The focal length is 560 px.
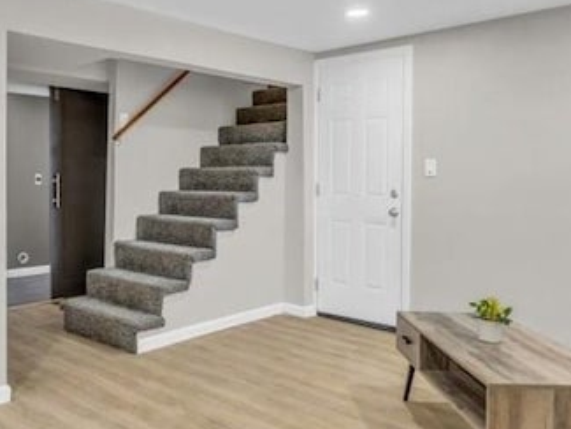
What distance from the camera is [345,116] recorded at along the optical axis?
15.4 feet

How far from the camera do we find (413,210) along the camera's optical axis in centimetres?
436

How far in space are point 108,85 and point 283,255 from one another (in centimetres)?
223

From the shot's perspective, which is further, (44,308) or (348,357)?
(44,308)

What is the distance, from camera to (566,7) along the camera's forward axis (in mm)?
3587

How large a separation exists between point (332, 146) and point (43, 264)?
3900 mm

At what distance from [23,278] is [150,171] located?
7.88 ft

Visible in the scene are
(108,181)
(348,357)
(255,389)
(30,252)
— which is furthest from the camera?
(30,252)

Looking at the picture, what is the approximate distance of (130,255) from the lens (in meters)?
4.56

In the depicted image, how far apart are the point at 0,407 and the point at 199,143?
122 inches

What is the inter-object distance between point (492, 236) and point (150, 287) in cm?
243

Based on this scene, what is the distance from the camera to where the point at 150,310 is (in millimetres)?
4021

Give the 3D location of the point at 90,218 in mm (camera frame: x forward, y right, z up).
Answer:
(5424, -1940, -36)

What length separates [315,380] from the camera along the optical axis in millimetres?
3426

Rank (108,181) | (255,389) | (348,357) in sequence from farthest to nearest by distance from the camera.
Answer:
(108,181), (348,357), (255,389)

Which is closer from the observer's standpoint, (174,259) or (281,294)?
(174,259)

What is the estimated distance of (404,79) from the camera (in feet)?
14.3

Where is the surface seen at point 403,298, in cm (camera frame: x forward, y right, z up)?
(446, 89, -63)

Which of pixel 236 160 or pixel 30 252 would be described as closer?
pixel 236 160

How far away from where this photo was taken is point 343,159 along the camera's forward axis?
15.5ft

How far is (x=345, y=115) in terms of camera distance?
185 inches

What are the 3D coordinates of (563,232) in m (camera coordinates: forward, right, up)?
(3.70, 1.74, -0.10)

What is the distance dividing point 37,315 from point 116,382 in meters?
1.82
